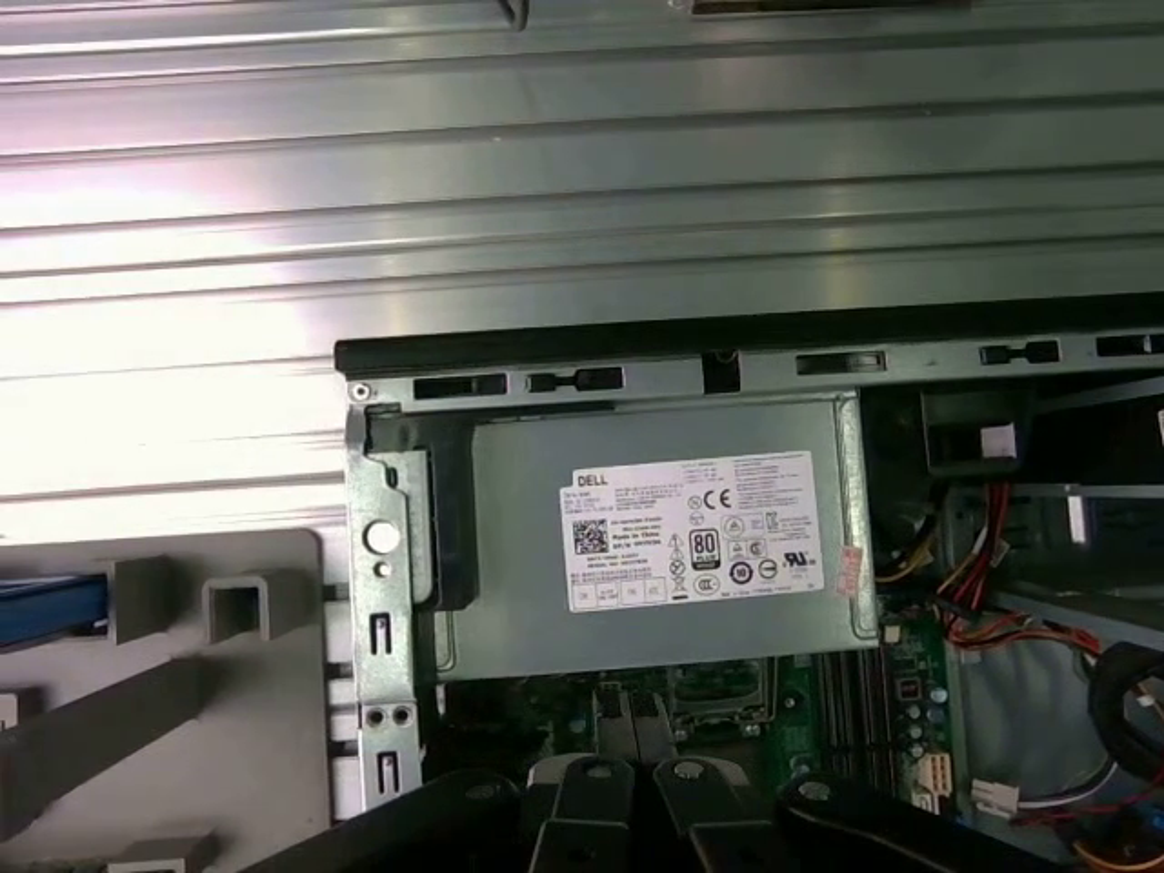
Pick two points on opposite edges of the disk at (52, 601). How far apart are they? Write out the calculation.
Physical span ≈ 2.5 cm
Endpoints: (50, 579), (56, 639)
Span in the image = √((56 - 50)² + (639 - 579)²) = 60 px
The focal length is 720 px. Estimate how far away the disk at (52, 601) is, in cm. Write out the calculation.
Depth = focal length · physical span / span in the image = 720 · 2.5 / 60 = 30.0 cm
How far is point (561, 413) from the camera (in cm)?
21.7
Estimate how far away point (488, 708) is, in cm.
34.9
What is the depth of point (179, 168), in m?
0.382
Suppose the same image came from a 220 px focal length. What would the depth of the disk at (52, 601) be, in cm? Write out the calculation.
Depth = focal length · physical span / span in the image = 220 · 2.5 / 60 = 9.2 cm
